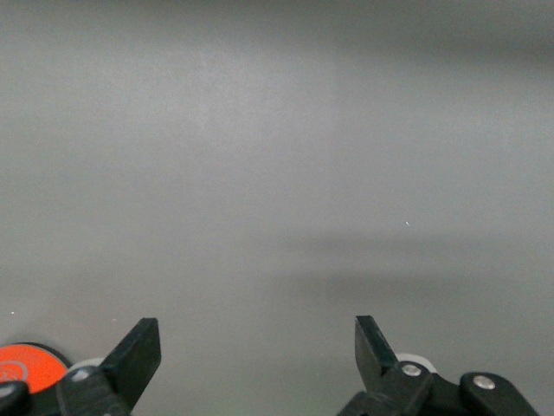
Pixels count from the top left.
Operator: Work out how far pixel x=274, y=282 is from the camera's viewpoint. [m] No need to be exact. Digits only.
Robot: 0.59
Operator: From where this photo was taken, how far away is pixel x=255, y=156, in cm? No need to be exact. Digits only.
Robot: 55
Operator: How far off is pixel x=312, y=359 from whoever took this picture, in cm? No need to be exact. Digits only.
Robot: 61
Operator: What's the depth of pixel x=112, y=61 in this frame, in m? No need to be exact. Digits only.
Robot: 0.53
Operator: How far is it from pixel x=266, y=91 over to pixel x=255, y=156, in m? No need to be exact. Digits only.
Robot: 0.10
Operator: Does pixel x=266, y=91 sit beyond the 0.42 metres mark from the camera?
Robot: yes
